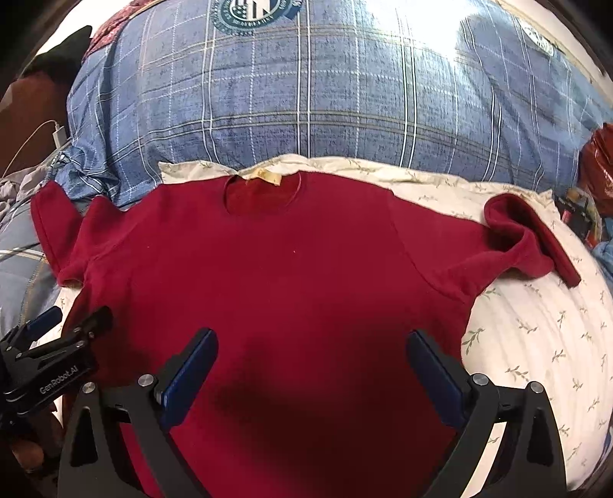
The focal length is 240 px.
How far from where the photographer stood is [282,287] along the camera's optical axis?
0.171 meters

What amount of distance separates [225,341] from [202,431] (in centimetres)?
6.2

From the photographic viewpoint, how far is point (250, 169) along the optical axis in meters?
0.337

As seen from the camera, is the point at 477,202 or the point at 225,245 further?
the point at 477,202

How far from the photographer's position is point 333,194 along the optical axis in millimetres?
254

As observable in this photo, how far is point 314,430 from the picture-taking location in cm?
10.4

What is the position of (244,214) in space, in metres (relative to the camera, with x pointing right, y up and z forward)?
(-0.070, 0.048, 0.238)

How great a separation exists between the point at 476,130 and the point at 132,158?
0.603 meters

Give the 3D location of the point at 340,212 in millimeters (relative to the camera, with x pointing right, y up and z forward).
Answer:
(30, 48, 231)

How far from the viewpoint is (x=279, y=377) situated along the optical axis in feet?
0.411

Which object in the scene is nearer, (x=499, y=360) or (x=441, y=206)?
(x=499, y=360)

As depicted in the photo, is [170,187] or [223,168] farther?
[223,168]

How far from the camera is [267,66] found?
0.260 meters

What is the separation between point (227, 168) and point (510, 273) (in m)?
0.406

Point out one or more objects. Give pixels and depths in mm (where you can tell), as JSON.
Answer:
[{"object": "cream sheet", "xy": [536, 337]}, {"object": "blue plaid pillow", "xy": [307, 88], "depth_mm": 275}, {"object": "red sweater", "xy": [291, 276], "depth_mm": 178}]

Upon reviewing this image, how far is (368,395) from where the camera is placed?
0.380ft

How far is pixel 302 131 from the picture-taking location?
1.006 ft

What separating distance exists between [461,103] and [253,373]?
0.425 metres
